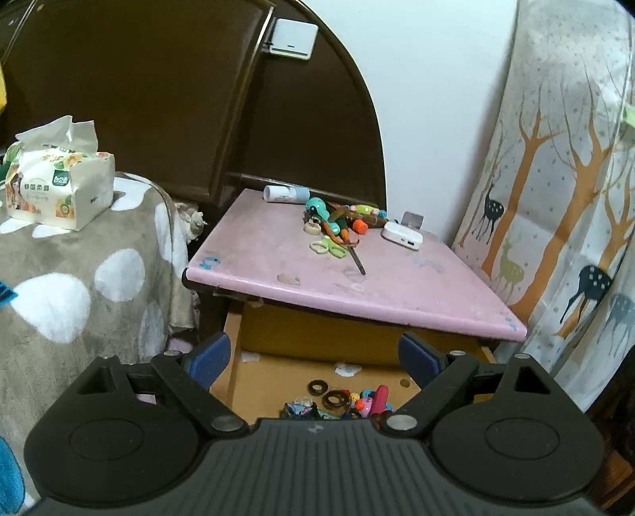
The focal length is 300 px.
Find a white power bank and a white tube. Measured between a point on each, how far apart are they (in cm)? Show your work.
White power bank: at (401, 236), depth ~ 52.8 cm
White tube: at (286, 195), depth ~ 56.9 cm
Difference across the image ~ 23.1 cm
Depth difference = 56.9 - 52.8 = 4.1 cm
Distance = sqrt(difference across the image**2 + depth difference**2) = sqrt(23.1**2 + 4.1**2) = 23.5 cm
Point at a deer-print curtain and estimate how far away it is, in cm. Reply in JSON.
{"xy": [556, 199], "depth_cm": 34.1}
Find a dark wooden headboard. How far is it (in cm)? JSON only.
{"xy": [199, 99], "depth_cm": 40.6}
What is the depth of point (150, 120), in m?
0.401
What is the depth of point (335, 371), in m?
0.360
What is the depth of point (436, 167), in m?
0.636
